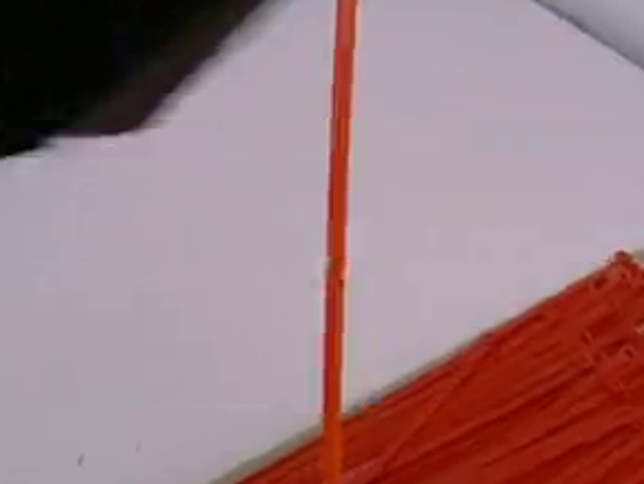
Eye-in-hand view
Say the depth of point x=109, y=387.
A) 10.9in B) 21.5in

B

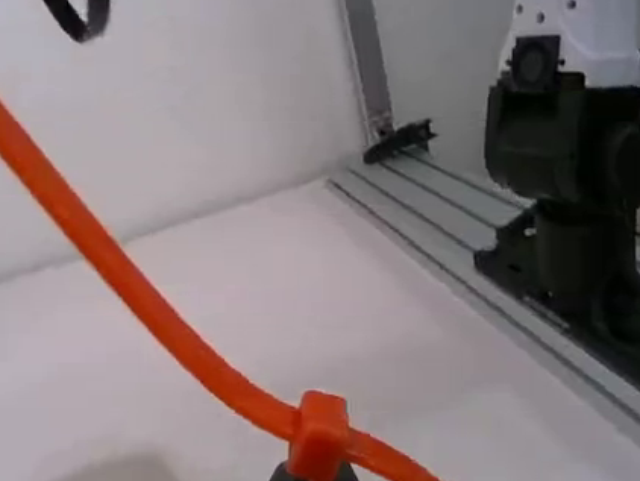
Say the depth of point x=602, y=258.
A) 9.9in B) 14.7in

B

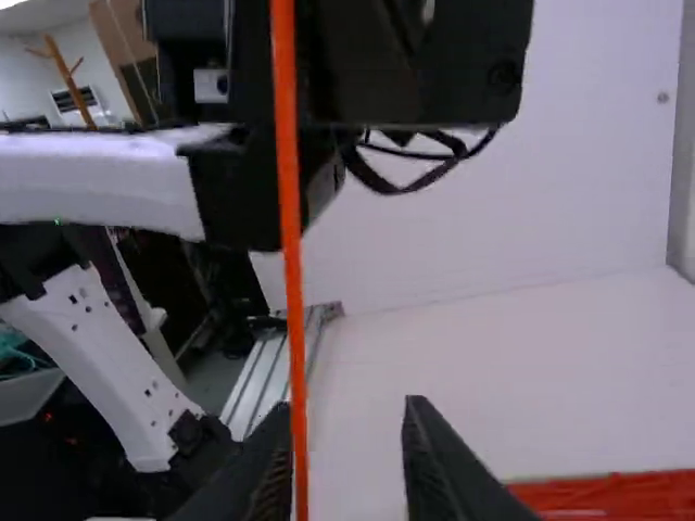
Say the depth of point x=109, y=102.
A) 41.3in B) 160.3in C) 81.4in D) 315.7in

B

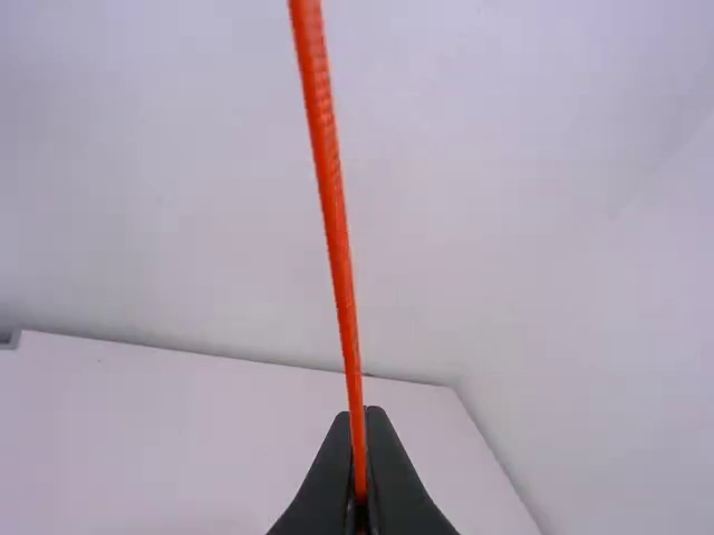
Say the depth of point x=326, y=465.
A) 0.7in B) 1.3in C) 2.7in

C

